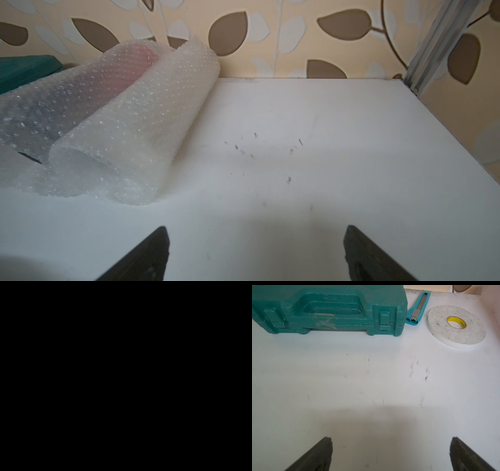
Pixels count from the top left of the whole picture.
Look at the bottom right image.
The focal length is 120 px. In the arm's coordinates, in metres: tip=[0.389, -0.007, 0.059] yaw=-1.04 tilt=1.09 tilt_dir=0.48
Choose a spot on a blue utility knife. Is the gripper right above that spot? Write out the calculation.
Blue utility knife: at (418, 308)
Going straight down, the gripper lands at: (387, 449)
Error right in the picture ≈ 0.066 m
Error up in the picture ≈ 0.256 m
Picture right, in the arm's axes = (cos(yaw), sin(yaw)) = (cos(-1.04), sin(-1.04)) = (0.506, -0.862)
Picture up, in the arm's axes = (-sin(yaw), cos(yaw)) = (0.862, 0.506)
Move = error right × picture right + error up × picture up = 0.066 × (0.506, -0.862) + 0.256 × (0.862, 0.506) = (0.254, 0.073) m
Goal = tip + move = (0.389, -0.007) + (0.254, 0.073) = (0.643, 0.066) m
Length of the move = √(0.254² + 0.073²) = 0.264 m
Lined up (within 0.02 m)? 0.264 ≥ 0.02, so no
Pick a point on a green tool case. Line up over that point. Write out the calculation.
Green tool case: at (324, 306)
Going straight down, the gripper lands at: (387, 449)
Error right in the picture ≈ -0.117 m
Error up in the picture ≈ 0.200 m
Picture right, in the arm's axes = (cos(yaw), sin(yaw)) = (cos(-1.04), sin(-1.04)) = (0.506, -0.862)
Picture up, in the arm's axes = (-sin(yaw), cos(yaw)) = (0.862, 0.506)
Move = error right × picture right + error up × picture up = -0.117 × (0.506, -0.862) + 0.200 × (0.862, 0.506) = (0.113, 0.202) m
Goal = tip + move = (0.389, -0.007) + (0.113, 0.202) = (0.502, 0.195) m
Length of the move = √(0.113² + 0.202²) = 0.231 m
Already lined up (within 0.02 m)? 0.231 ≥ 0.02, so no
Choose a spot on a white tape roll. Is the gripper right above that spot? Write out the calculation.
White tape roll: at (456, 326)
Going straight down, the gripper lands at: (387, 449)
Error right in the picture ≈ 0.150 m
Error up in the picture ≈ 0.222 m
Picture right, in the arm's axes = (cos(yaw), sin(yaw)) = (cos(-1.04), sin(-1.04)) = (0.506, -0.862)
Picture up, in the arm's axes = (-sin(yaw), cos(yaw)) = (0.862, 0.506)
Move = error right × picture right + error up × picture up = 0.150 × (0.506, -0.862) + 0.222 × (0.862, 0.506) = (0.267, -0.017) m
Goal = tip + move = (0.389, -0.007) + (0.267, -0.017) = (0.656, -0.024) m
Length of the move = √(0.267² + (-0.017)²) = 0.268 m
Lined up (within 0.02 m)? 0.268 ≥ 0.02, so no
